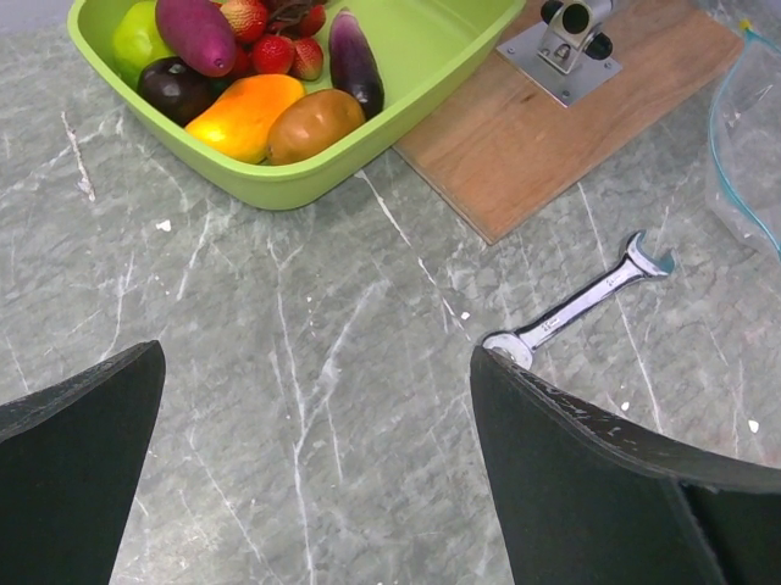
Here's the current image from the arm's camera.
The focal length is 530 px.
the purple eggplant near [352, 67] lateral offset from jaws - right 0.015m
TCP lateral offset to the steel wrench near [638, 267] - right 0.271m
the steel wrench near [638, 267] z-depth - 0.464m
